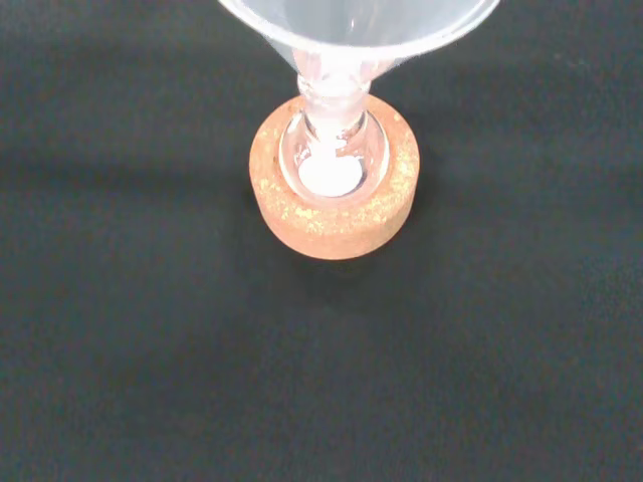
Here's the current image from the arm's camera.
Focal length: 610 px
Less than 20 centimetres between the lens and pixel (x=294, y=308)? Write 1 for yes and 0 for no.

0

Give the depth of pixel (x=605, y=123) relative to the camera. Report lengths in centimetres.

~31.8 centimetres

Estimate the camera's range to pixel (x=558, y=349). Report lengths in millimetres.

~275 millimetres

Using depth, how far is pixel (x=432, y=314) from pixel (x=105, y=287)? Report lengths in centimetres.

~15.4 centimetres

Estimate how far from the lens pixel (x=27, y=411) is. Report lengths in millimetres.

~273 millimetres

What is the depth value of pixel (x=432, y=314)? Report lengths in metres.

~0.283 metres

